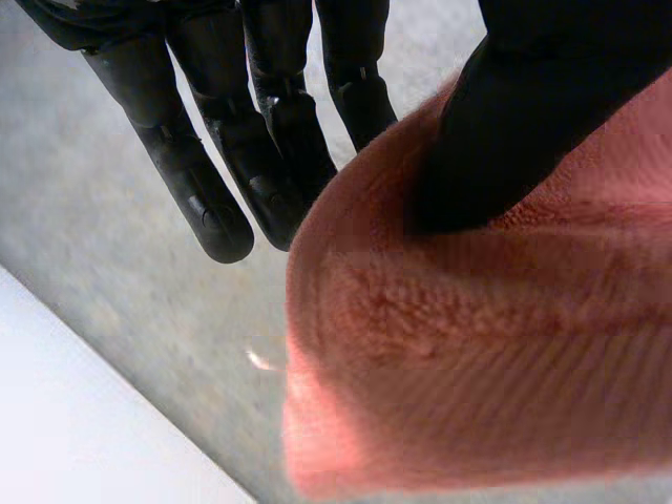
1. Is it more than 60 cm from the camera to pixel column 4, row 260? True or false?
True.
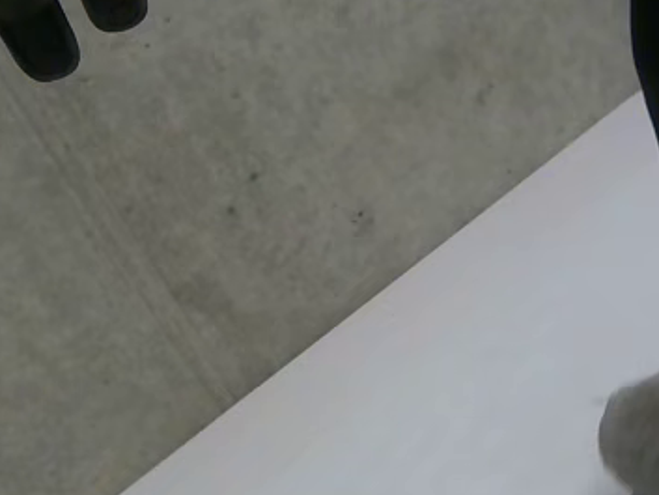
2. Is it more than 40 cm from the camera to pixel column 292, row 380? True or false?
True.
